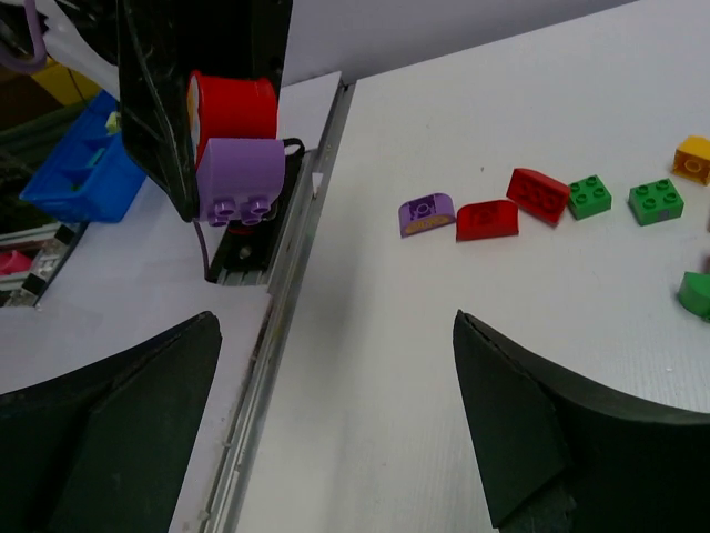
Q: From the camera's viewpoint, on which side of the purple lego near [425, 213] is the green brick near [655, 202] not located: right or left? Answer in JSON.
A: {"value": "left"}
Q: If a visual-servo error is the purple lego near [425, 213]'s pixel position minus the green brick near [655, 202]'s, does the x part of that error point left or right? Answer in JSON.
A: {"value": "left"}
